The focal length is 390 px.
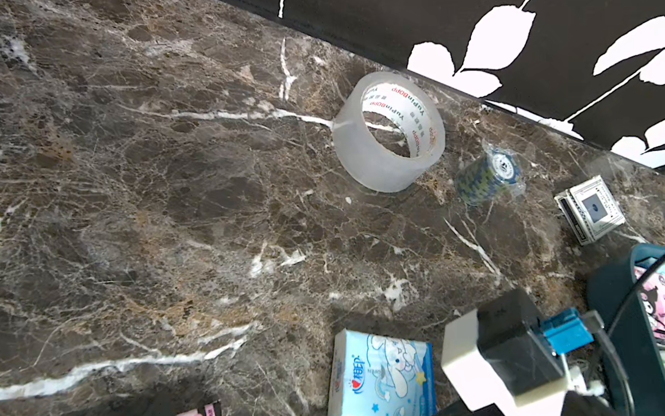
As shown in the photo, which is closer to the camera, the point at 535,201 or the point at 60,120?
the point at 60,120

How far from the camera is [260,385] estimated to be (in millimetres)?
265

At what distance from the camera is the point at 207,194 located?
30.0 cm

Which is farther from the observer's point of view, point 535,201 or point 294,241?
point 535,201

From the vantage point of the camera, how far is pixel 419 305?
330 millimetres

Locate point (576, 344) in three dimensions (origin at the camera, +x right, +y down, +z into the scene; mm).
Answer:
(105, 54, 157)

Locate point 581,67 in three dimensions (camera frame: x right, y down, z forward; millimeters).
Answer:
(322, -171, 460)

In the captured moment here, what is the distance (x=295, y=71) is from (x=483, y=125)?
23.8 centimetres

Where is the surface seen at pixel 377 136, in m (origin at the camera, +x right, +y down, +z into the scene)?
(0.047, -0.068, 0.387)

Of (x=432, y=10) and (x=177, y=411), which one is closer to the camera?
(x=177, y=411)

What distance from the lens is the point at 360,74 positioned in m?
0.411

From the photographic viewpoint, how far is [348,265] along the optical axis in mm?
320

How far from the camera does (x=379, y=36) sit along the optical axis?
1.456ft

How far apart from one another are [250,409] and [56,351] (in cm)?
11.2

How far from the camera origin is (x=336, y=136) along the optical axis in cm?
35.8

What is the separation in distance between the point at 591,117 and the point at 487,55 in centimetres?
22.0

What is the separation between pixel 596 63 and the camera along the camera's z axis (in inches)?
17.84

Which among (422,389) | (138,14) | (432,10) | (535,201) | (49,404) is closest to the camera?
(49,404)

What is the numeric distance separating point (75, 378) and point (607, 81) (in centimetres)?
61.9

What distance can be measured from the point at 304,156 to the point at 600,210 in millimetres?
381

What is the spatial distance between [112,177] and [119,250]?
49mm

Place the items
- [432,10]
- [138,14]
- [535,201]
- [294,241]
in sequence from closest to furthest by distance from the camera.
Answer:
[294,241] → [138,14] → [432,10] → [535,201]

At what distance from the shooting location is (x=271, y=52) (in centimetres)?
37.7
